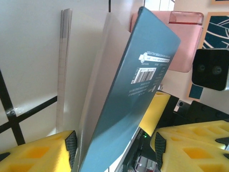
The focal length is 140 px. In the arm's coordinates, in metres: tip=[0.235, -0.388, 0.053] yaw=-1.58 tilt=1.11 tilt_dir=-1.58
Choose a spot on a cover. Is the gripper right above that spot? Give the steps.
Cover: at (143, 89)
Spot straight below the gripper: (68, 120)
Error right in the image ≈ 0.029 m
Error up in the image ≈ 0.024 m
Image right, in the arm's axes = (cos(yaw), sin(yaw)) = (cos(-1.58), sin(-1.58)) = (-0.009, -1.000)
Image up, in the arm's axes = (-sin(yaw), cos(yaw)) = (1.000, -0.009)
Move = error right × image right + error up × image up = 0.029 × (-0.009, -1.000) + 0.024 × (1.000, -0.009) = (0.024, -0.029) m
Goal = tip + move = (0.235, -0.388) + (0.024, -0.029) = (0.259, -0.417) m
Length of the move = √(0.024² + (-0.029)²) = 0.038 m
Lined up (within 0.02 m)? 0.038 ≥ 0.02, so no
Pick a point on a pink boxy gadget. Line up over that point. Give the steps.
Pink boxy gadget: at (185, 50)
Spot straight below the gripper: (68, 120)
Error right in the image ≈ 0.101 m
Error up in the image ≈ 0.042 m
Image right, in the arm's axes = (cos(yaw), sin(yaw)) = (cos(-1.58), sin(-1.58)) = (-0.009, -1.000)
Image up, in the arm's axes = (-sin(yaw), cos(yaw)) = (1.000, -0.009)
Move = error right × image right + error up × image up = 0.101 × (-0.009, -1.000) + 0.042 × (1.000, -0.009) = (0.041, -0.101) m
Goal = tip + move = (0.235, -0.388) + (0.041, -0.101) = (0.276, -0.489) m
Length of the move = √(0.041² + (-0.101)²) = 0.109 m
Lined up before the move (within 0.02 m)? 0.109 ≥ 0.02, so no
